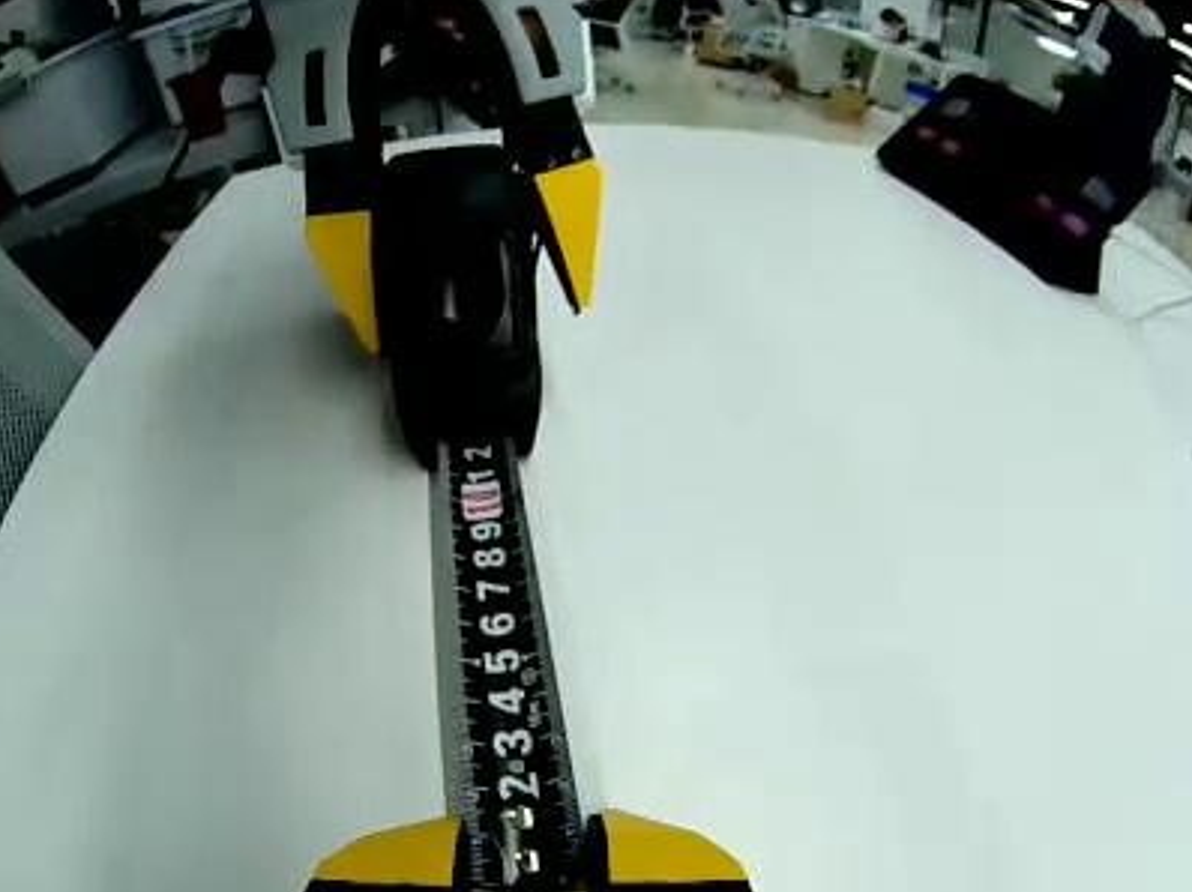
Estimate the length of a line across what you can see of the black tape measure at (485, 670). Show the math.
Real size ≈ 2.5 cm
Opposite edges: (443, 679), (549, 659)
Apparent size = √((549 − 443)² + (679 − 659)²) = 108 px
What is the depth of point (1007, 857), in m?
0.107
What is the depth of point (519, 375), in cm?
18.4
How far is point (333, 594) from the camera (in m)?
0.171
